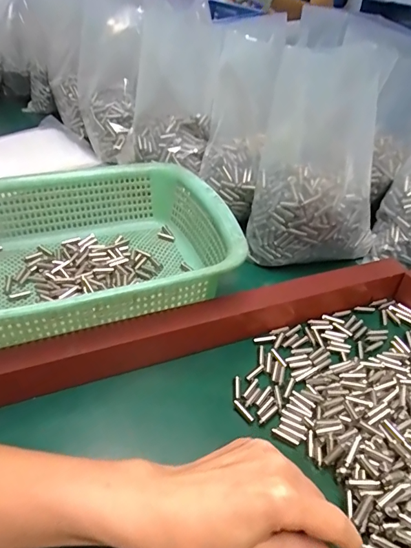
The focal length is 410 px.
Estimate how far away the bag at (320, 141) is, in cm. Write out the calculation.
Edge pixels: (317, 50), (307, 262)
Actual size ≈ 22.4 cm
Size in pixels = √((317 - 307)² + (262 - 50)²) = 212 px
Depth = focal length · actual size / size in pixels = 410 · 22.4 / 212 = 43.3 cm
